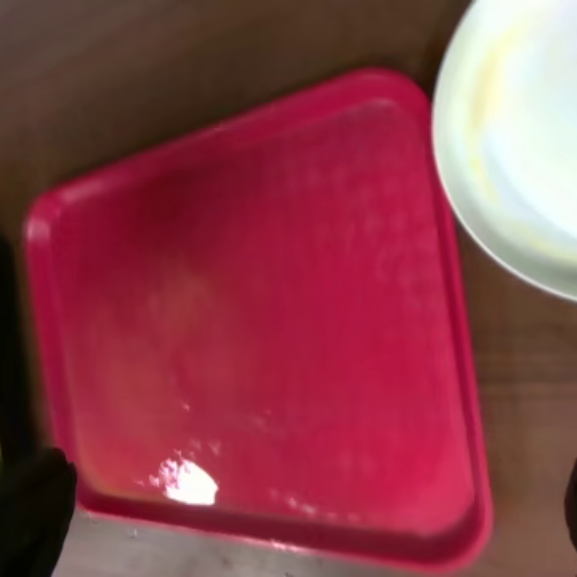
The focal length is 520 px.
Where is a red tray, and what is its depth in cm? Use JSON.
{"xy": [242, 258], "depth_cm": 38.6}
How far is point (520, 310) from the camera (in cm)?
28.8
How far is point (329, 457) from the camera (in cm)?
35.6
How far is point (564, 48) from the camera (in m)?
0.263
